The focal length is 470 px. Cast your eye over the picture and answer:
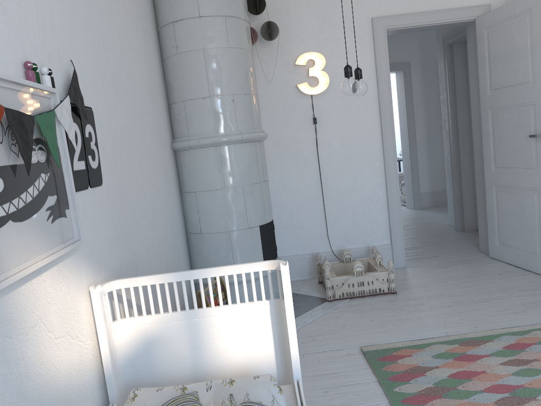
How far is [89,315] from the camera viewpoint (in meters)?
1.57

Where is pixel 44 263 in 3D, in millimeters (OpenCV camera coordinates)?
(-597, 148, 1239)

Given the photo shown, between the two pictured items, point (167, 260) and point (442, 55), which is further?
point (442, 55)

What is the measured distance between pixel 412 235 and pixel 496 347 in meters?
2.95

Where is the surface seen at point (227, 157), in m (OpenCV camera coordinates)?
(-0.31, -0.36, 3.40)

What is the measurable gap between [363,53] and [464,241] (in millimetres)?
2228

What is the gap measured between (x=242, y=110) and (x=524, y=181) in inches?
87.8

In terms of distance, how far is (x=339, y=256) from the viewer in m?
4.19

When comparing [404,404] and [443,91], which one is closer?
[404,404]

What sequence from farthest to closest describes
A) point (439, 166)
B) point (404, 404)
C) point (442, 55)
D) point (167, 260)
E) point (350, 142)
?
point (439, 166), point (442, 55), point (350, 142), point (167, 260), point (404, 404)

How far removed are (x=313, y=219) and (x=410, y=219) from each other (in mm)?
2681

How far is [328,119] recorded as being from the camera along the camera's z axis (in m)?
4.05

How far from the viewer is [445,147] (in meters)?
5.59

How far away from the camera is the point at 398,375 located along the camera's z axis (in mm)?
2357

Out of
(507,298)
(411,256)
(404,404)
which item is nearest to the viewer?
(404,404)

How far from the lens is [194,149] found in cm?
341

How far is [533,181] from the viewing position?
139 inches

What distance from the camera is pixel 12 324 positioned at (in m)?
1.11

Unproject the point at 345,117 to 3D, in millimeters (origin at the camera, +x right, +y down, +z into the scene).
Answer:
(647, -776, 4052)

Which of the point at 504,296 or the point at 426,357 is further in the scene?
the point at 504,296

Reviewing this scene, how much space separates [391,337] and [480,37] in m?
2.65

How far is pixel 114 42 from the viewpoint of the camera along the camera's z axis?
2.29 meters

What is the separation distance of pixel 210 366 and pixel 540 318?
2.15m
